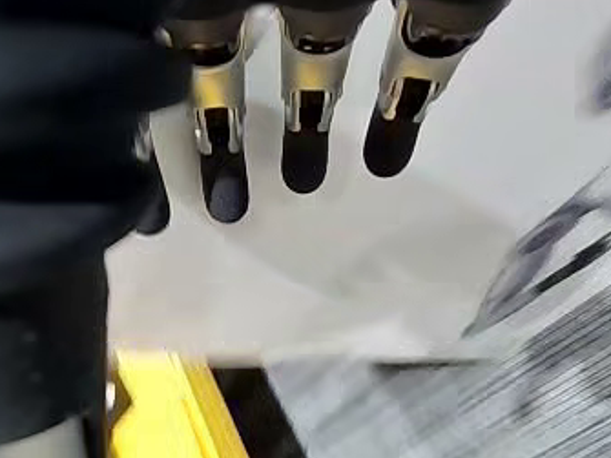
Prompt: How far off is the spot at (186, 174) from whoever took this picture?
Response: About 164 millimetres

Prompt: For my depth test, please say which of the spot at (88, 207) and the spot at (444, 438) is the farther object.
Response: The spot at (444, 438)

Prompt: Is it the spot at (487, 6) or the spot at (79, 309) that's closer to the camera?
Response: The spot at (79, 309)

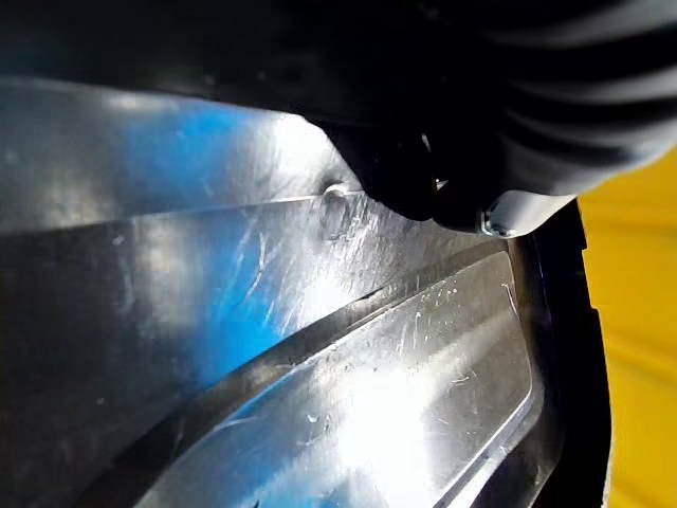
Prompt: How far off is the spot at (261, 346) from whoever took this picture?
Response: About 72 millimetres

Prompt: For my depth test, please say which of the spot at (84, 432) and the spot at (329, 216) is the farther object.
Response: The spot at (329, 216)

Prompt: Is it the spot at (14, 73) or the spot at (585, 188) that's closer to the camera?
Response: The spot at (14, 73)

